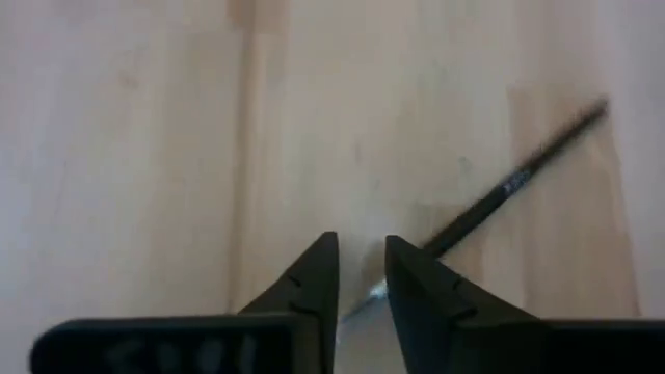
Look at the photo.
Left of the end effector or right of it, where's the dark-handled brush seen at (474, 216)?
Right

